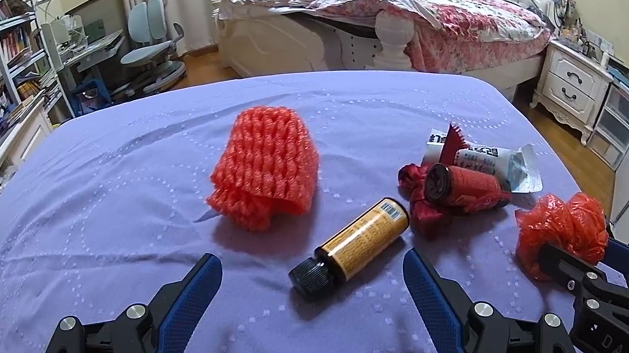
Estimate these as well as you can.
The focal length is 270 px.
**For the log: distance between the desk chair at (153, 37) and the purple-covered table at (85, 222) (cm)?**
Around 232.0 centimetres, point to point.

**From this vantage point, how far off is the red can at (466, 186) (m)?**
Around 0.131 metres.

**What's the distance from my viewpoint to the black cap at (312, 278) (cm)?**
Close to 12.1 centimetres.

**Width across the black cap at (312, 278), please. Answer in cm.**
1.8 centimetres wide.

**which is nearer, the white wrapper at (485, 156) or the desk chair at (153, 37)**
That would be the white wrapper.

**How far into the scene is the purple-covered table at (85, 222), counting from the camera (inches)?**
Close to 6.8 inches.

